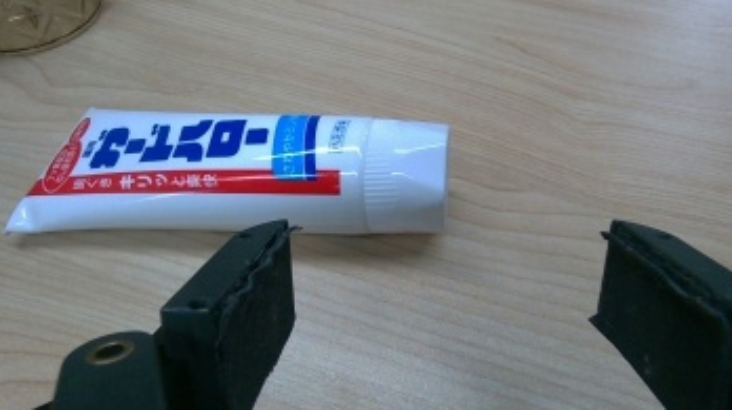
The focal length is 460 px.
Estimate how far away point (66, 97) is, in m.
0.21
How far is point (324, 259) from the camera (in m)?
0.16
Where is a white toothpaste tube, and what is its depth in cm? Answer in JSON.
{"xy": [152, 171], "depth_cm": 15.0}
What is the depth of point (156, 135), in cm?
15.9
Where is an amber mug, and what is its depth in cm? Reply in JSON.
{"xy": [32, 5], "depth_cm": 22.3}
